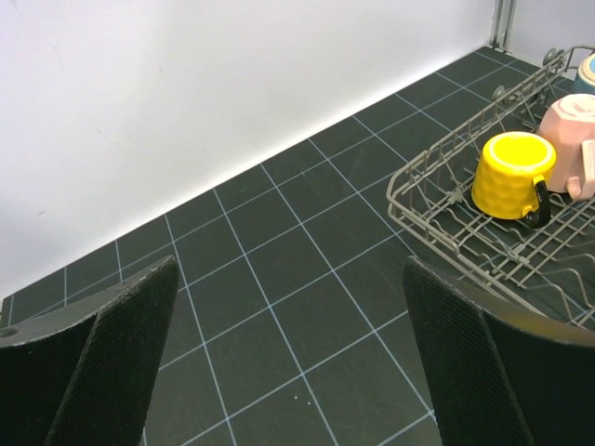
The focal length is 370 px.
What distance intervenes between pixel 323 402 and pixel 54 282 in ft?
1.770

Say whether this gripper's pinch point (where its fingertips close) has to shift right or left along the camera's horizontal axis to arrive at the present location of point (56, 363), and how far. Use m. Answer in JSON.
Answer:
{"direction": "left", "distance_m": 0.046}

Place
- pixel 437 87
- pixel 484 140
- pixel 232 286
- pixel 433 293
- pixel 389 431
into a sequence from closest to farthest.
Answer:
pixel 433 293 → pixel 389 431 → pixel 232 286 → pixel 484 140 → pixel 437 87

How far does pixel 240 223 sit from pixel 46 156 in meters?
0.317

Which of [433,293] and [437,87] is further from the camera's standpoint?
[437,87]

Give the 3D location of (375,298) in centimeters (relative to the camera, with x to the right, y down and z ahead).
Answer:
(10.1, 9.7, 48.2)

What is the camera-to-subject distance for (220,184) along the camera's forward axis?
2.332 feet

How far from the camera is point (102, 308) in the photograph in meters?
0.094

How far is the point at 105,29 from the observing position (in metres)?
0.495

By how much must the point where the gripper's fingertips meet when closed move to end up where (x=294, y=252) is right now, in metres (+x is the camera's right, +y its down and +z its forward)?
(-0.003, 0.024, 0.413)

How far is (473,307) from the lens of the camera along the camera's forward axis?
0.310 ft

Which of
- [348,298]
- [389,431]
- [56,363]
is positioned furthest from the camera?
[348,298]

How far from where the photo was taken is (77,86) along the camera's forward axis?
1.712ft

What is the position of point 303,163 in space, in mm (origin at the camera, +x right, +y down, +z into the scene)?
(10, -117, 690)

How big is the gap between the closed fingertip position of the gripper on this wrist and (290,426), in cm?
33.5

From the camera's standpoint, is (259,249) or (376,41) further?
(376,41)

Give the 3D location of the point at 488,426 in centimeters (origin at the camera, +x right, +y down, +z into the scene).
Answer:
(4.6, 4.9, 8.7)

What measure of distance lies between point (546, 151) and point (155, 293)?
48.3 cm

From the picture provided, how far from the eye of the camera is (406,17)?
0.682 m

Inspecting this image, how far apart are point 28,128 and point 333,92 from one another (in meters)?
0.511

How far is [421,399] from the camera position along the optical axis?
395 mm

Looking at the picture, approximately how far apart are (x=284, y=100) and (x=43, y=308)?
1.845ft

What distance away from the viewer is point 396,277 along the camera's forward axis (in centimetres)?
49.4

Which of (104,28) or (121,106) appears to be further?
(121,106)

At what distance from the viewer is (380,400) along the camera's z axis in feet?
1.326

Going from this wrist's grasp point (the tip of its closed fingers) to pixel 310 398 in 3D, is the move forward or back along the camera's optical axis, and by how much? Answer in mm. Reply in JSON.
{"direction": "forward", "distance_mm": 275}

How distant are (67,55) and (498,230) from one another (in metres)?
0.638
